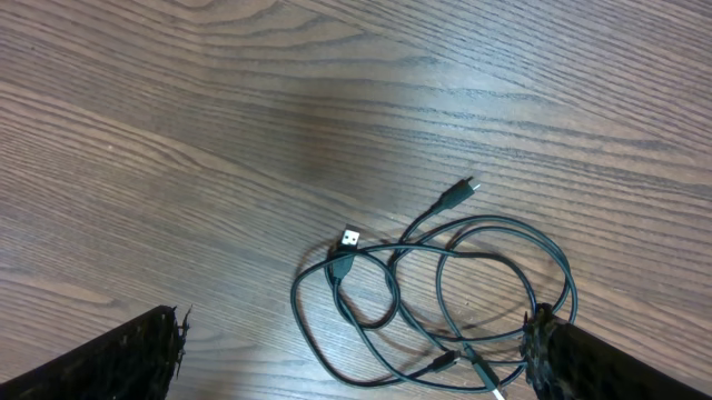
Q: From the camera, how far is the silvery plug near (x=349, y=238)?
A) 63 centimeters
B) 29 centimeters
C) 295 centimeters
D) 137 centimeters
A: B
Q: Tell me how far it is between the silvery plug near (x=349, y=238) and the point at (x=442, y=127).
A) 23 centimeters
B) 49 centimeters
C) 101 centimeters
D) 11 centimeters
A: D
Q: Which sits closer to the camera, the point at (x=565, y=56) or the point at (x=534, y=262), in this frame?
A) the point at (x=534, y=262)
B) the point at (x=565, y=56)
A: B
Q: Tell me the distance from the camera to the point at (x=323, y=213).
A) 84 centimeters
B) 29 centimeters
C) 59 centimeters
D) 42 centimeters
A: B
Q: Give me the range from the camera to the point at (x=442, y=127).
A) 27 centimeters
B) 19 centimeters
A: A
